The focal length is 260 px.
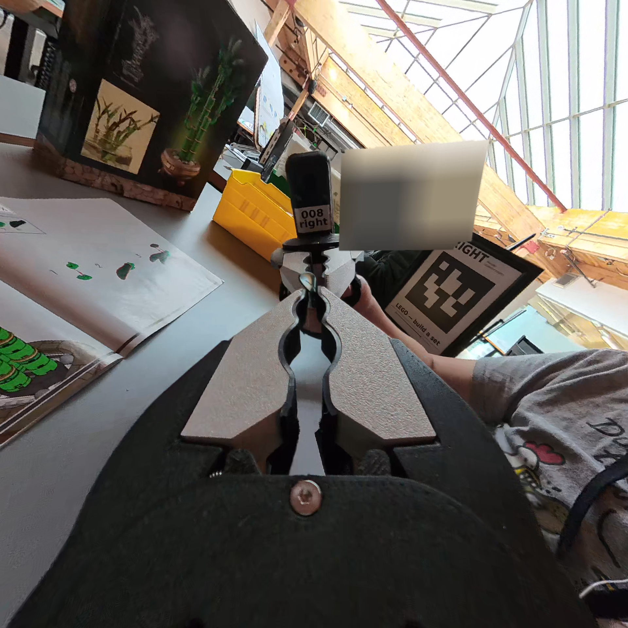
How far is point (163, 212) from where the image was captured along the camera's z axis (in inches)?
16.10

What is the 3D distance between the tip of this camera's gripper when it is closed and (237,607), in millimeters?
128

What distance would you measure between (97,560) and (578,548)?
0.36 metres

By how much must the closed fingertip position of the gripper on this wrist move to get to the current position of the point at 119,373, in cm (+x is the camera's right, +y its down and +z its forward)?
(-13.9, 5.7, 3.6)

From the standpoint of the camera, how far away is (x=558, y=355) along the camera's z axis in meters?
0.37

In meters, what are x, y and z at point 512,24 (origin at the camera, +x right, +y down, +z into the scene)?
(3.588, -5.238, 4.765)

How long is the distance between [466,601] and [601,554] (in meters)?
0.32

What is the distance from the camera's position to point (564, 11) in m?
4.12

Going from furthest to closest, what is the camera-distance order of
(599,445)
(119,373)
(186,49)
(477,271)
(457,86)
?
(457,86) > (477,271) > (186,49) > (599,445) > (119,373)

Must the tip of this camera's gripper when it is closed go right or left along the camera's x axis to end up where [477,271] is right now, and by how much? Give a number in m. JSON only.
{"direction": "right", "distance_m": 0.378}

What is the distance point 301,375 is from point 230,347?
24.5 cm

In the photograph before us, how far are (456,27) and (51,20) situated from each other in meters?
6.68

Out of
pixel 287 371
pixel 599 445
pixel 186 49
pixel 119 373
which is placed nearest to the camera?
pixel 287 371

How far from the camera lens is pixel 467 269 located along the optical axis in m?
0.62

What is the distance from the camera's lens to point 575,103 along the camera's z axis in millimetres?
4645

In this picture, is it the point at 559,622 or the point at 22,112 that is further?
the point at 22,112

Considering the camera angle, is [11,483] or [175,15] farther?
[175,15]

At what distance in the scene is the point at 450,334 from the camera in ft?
2.06

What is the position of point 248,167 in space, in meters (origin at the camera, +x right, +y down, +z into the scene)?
(-0.240, -0.537, 0.967)

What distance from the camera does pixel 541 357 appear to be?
1.257 feet

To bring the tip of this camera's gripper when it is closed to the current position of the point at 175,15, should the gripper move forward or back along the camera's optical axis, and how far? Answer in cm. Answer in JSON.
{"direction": "forward", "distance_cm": 12.4}

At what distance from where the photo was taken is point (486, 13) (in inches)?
187.51

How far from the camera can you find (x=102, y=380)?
0.18 meters

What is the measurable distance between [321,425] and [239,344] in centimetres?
22.0

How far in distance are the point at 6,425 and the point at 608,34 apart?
6984mm

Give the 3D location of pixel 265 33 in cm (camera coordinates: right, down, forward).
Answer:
(-89.8, -519.2, 487.2)

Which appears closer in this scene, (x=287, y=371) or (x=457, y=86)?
(x=287, y=371)
